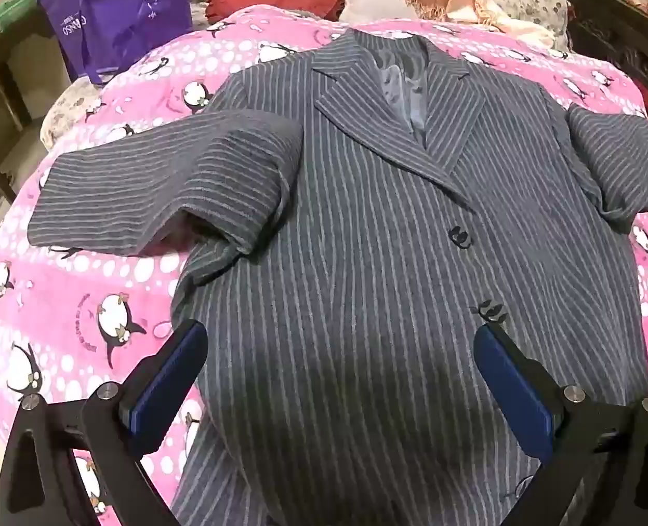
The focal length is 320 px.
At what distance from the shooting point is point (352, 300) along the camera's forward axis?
0.21 m

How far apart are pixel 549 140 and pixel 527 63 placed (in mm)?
207

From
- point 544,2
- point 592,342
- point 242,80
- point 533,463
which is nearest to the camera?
point 533,463

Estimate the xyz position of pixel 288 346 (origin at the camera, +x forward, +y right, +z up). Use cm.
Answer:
(19.5, -2.2, -5.2)

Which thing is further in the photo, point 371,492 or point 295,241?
point 295,241

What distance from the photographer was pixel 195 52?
0.34 metres

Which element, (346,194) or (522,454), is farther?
(346,194)

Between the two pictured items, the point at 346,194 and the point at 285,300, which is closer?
the point at 285,300

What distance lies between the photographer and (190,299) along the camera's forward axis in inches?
8.38

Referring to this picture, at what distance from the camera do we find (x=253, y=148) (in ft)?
0.73

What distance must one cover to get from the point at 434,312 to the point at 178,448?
195mm

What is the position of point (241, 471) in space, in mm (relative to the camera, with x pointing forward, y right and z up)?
(143, -46, -115)

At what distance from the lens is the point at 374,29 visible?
414 mm

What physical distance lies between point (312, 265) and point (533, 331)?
0.565ft

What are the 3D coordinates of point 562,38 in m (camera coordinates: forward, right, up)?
(0.651, 0.813, 0.754)

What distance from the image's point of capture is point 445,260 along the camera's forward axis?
0.22m

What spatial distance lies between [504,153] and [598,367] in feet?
0.76

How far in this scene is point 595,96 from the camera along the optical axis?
335 mm

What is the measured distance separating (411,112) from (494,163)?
105 mm

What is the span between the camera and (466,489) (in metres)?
0.14

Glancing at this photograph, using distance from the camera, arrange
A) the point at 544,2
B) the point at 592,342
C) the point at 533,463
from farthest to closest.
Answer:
the point at 544,2
the point at 592,342
the point at 533,463

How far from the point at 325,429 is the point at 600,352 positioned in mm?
220

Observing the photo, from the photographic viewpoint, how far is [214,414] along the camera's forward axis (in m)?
0.16
